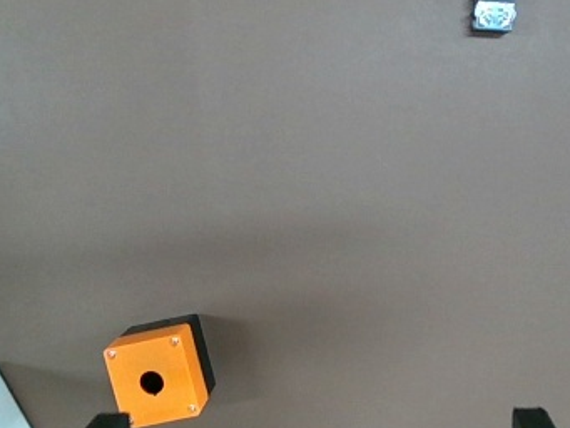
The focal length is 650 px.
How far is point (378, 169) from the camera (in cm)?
61.4
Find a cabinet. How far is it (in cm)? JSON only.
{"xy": [161, 370], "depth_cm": 57.2}
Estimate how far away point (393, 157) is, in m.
0.613
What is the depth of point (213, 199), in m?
0.619
